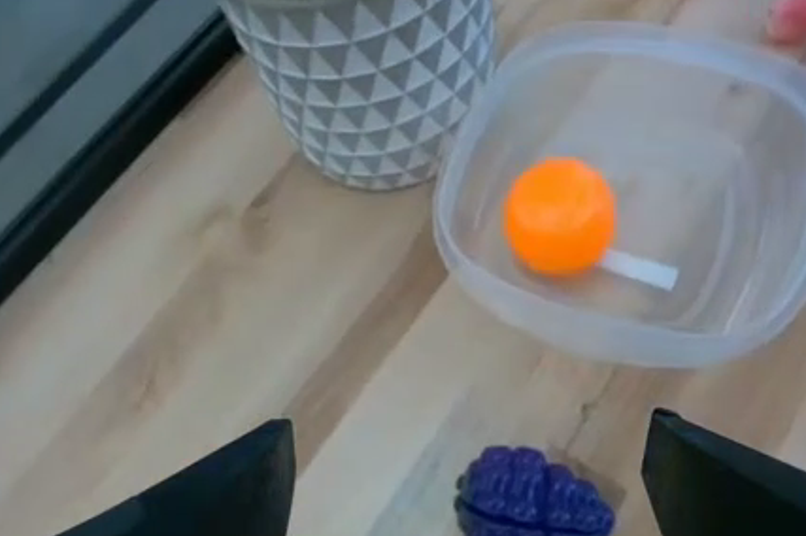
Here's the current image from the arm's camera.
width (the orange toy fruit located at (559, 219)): 50 millimeters
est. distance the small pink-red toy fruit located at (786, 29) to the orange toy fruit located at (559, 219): 200 millimeters
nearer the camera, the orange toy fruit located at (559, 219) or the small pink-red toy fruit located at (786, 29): the orange toy fruit
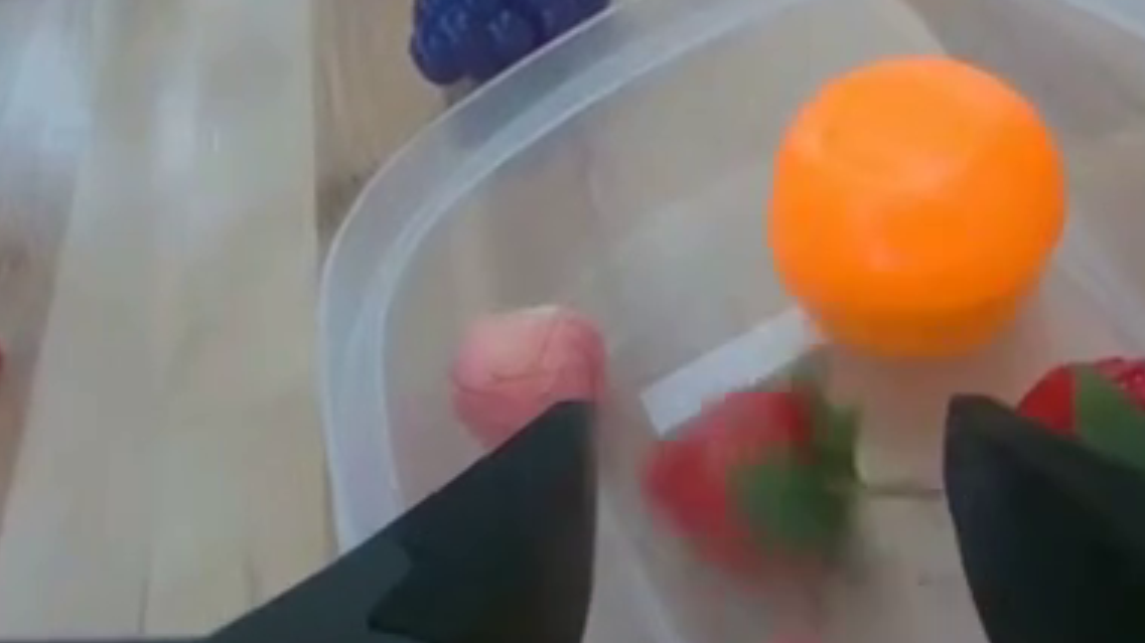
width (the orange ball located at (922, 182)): 51 millimeters
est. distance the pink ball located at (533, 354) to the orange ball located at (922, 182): 79 millimeters
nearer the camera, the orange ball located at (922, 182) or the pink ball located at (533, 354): the orange ball
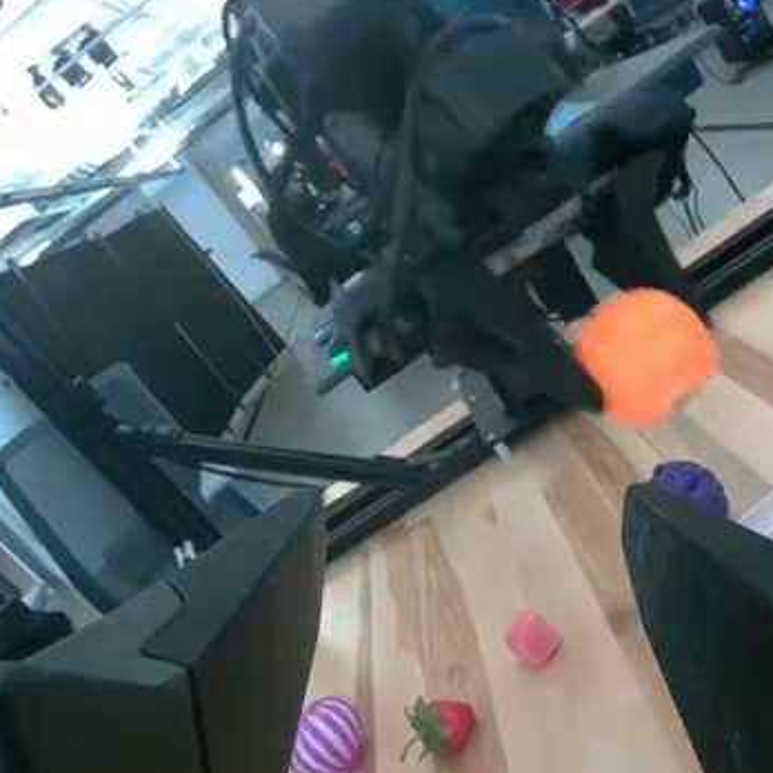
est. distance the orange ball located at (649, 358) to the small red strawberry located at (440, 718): 274 millimeters
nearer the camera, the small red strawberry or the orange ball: the orange ball
